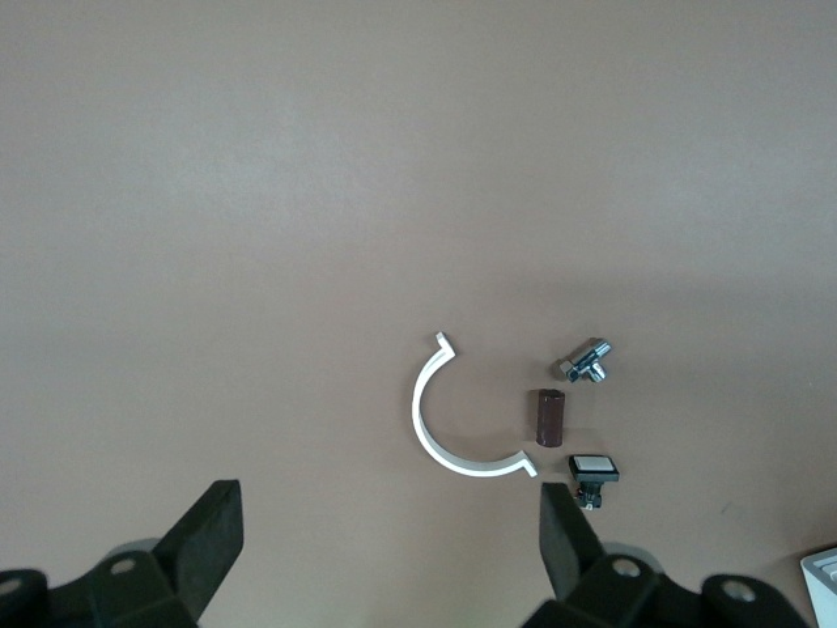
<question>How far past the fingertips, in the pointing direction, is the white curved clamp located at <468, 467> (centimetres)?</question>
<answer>Something like 41.9 cm.</answer>
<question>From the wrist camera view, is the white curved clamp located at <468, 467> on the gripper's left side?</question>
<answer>no</answer>
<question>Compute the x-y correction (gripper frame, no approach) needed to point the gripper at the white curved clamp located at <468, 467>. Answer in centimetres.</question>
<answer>Move the gripper 6.4 cm right and 14.9 cm down.</answer>
